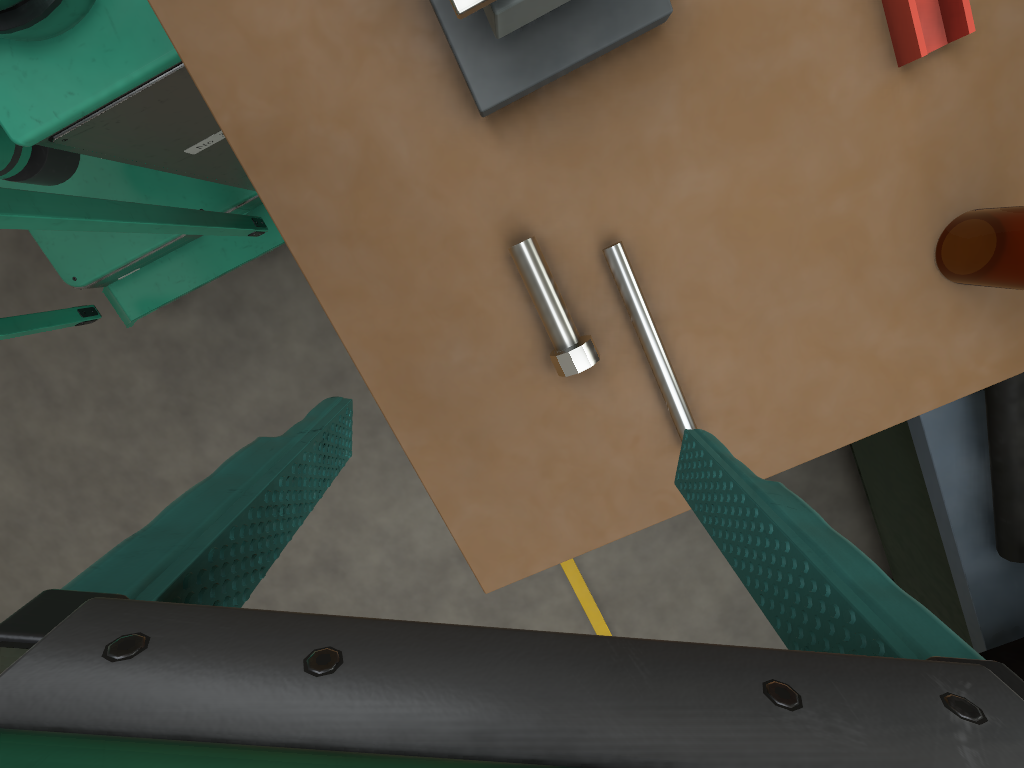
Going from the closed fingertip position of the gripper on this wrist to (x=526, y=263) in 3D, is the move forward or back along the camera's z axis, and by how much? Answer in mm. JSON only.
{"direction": "forward", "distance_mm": 179}

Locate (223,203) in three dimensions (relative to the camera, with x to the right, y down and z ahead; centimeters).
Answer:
(-56.7, -35.4, 103.0)

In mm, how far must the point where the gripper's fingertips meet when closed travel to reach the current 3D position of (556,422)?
237

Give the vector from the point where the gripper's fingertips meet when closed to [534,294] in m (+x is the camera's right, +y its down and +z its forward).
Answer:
(0.015, -0.090, 0.188)

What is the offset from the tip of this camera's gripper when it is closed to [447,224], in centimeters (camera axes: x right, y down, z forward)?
(-5.1, -14.4, 19.2)

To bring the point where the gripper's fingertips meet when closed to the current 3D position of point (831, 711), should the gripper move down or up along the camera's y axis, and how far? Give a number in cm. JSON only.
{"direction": "down", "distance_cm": 1.8}

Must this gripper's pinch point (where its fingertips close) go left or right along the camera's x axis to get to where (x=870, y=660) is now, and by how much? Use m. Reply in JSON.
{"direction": "right", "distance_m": 0.049}

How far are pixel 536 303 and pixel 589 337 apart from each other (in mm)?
48

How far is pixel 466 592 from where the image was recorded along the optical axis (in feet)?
4.985

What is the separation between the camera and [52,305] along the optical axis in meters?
1.299

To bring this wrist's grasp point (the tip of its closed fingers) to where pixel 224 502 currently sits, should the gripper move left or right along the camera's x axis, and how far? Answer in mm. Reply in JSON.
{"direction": "left", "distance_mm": 67}

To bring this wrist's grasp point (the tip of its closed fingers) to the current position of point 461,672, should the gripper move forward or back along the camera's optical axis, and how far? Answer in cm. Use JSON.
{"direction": "back", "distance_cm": 14.1}

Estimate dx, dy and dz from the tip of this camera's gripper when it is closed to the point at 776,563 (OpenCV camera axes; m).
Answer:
(0.065, 0.023, -0.073)

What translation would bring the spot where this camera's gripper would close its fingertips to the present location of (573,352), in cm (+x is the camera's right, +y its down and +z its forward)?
(4.4, -4.6, 18.3)

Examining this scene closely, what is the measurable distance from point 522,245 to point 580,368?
0.328 feet

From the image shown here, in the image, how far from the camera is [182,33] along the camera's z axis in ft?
1.199

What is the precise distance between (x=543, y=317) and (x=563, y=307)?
0.017 metres

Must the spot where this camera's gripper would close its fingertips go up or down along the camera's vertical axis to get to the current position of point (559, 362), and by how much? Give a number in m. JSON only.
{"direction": "up", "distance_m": 0.039}

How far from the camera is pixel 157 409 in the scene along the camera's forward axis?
137.1 centimetres

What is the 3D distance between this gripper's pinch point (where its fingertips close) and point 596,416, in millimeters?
243
